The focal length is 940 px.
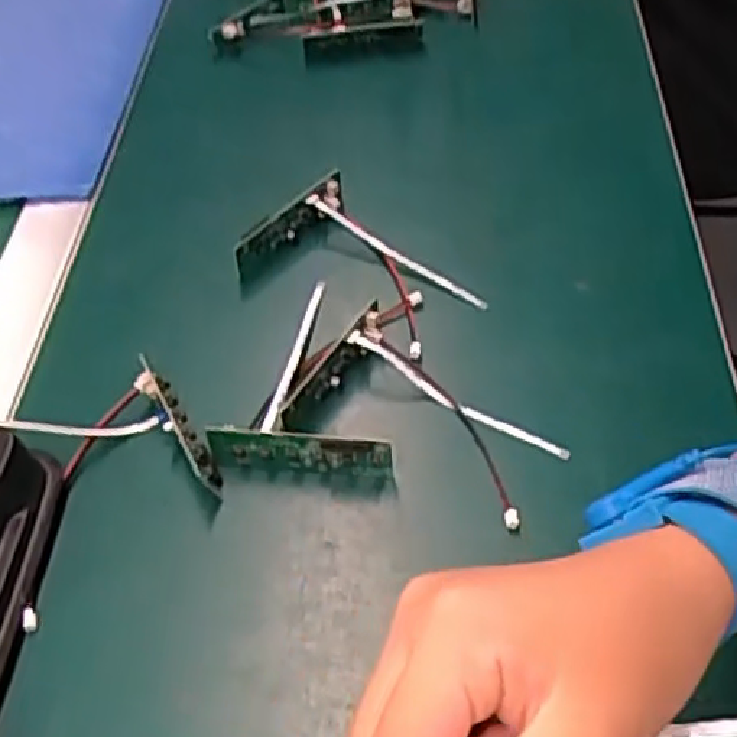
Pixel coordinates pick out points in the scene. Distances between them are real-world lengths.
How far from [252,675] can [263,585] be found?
3.8 centimetres

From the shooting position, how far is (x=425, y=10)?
0.69 m

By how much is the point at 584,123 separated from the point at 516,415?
255 millimetres

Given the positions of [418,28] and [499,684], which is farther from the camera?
[418,28]

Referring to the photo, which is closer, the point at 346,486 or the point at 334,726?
the point at 334,726

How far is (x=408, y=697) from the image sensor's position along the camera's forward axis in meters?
0.21

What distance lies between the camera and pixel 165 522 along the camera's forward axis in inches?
16.22

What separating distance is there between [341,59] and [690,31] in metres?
0.39

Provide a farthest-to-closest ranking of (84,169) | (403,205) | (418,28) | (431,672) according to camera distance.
1. (418,28)
2. (84,169)
3. (403,205)
4. (431,672)

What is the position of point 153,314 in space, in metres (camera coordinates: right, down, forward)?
(-0.116, -0.029, 0.520)

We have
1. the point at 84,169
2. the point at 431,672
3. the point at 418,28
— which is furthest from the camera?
the point at 418,28

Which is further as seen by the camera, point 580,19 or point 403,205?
point 580,19

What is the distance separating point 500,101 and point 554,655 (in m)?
0.47

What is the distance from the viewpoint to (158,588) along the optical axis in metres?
0.39

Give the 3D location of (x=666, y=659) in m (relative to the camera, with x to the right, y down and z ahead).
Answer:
(0.075, 0.073, 0.228)

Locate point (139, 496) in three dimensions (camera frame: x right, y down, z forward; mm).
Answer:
(-102, 57, 423)

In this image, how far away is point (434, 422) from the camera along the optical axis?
0.44 meters

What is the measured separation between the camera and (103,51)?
0.66 meters

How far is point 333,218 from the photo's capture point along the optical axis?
52.9 cm

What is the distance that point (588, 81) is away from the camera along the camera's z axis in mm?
637

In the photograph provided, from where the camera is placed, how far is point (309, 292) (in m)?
0.51

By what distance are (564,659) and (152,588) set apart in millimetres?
217
